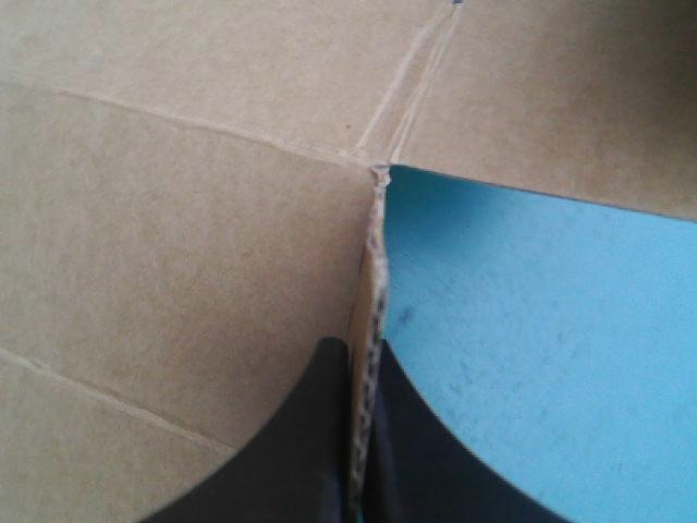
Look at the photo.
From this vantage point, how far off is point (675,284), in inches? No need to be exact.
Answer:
~11 in
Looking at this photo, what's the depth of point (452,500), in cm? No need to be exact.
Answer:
~6 cm
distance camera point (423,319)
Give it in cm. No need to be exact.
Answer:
~29 cm
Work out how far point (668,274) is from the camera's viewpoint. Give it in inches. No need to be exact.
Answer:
~11 in
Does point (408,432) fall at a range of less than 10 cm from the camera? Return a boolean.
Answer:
true
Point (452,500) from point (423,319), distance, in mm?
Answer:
~225 mm
